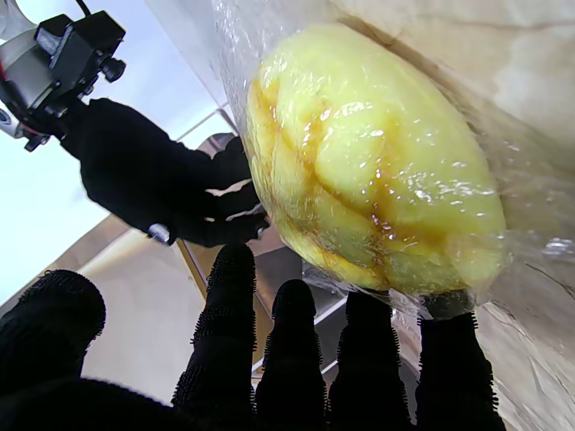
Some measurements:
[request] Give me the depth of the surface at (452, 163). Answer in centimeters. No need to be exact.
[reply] 8
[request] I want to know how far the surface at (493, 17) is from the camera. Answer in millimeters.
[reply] 62
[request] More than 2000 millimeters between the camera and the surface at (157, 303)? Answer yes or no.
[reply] no
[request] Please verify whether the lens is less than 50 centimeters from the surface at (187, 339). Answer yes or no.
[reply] no
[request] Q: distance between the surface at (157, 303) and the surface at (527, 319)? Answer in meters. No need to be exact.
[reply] 0.85
